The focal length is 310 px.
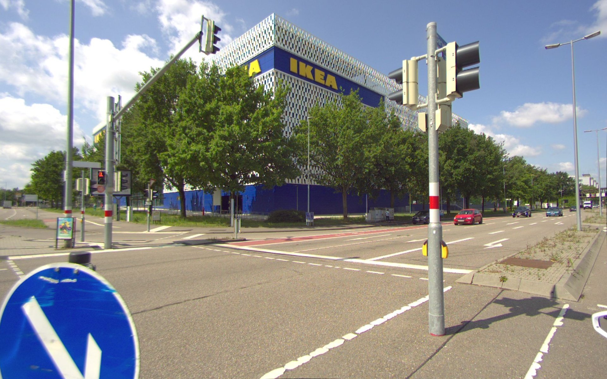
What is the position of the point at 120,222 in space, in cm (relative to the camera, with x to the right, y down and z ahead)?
(-1562, 250, 2623)

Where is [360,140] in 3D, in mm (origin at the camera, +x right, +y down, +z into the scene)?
(5303, -4859, 30355)

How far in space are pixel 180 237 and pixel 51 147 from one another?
83.9 m

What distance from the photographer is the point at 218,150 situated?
2602cm

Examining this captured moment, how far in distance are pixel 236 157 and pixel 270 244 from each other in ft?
49.1

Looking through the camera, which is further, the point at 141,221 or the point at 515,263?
the point at 141,221

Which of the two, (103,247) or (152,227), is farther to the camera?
(152,227)

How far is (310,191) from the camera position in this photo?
51058 mm

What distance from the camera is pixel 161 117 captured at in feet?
120

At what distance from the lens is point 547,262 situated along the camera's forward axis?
6727 millimetres

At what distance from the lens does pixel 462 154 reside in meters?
52.5

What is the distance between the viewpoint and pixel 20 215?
1308 inches

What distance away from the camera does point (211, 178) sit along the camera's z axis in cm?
2875

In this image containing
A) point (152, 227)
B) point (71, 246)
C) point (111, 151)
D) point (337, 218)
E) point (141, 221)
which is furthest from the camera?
point (337, 218)

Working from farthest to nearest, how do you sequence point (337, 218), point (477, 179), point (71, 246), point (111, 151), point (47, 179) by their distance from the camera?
point (47, 179), point (477, 179), point (337, 218), point (111, 151), point (71, 246)

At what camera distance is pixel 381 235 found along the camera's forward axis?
55.1 ft

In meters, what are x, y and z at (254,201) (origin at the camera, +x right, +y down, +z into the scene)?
(-8.10, 1.49, 48.75)

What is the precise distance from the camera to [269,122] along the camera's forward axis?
27656 mm

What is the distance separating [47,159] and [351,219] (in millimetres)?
78091

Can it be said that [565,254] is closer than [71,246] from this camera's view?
Yes

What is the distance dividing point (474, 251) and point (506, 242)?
375 centimetres

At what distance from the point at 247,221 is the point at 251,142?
7.07m

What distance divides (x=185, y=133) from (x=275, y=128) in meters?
8.44
